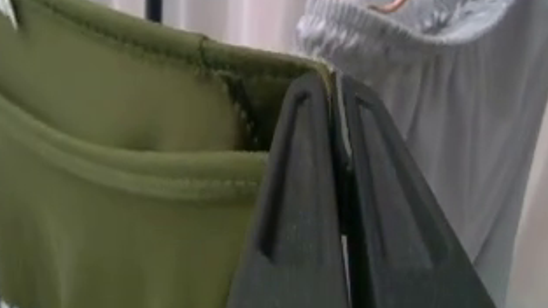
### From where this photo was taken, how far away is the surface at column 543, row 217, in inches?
46.1 inches

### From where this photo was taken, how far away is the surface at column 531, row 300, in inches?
50.0 inches

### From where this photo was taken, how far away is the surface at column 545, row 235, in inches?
46.8 inches

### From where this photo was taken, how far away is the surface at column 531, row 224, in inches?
46.8 inches

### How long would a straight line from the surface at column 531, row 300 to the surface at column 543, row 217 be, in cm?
21.4 centimetres

